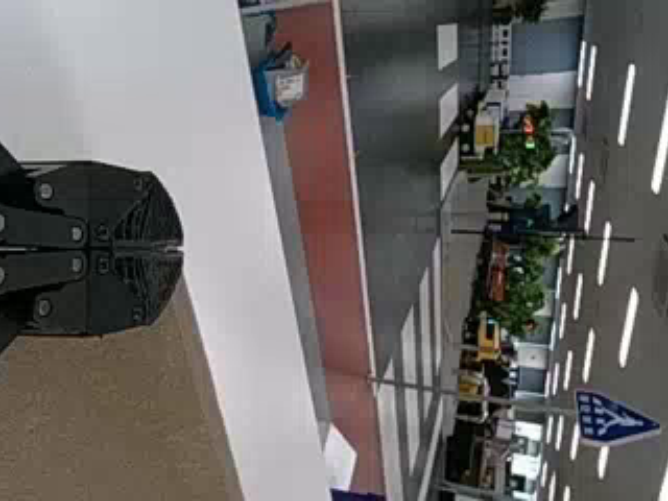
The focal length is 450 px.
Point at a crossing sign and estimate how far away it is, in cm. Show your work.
Pixel: (614, 424)
Edges: (579, 418), (650, 418)
Span in the image = 650 - 579 = 71 px
Actual span ~ 45.8 cm
Depth = focal length * actual span / span in the image = 450 * 45.8 / 71 = 290.3 cm
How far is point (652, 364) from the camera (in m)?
5.381
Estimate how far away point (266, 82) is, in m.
1.896
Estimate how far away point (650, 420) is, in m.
2.980
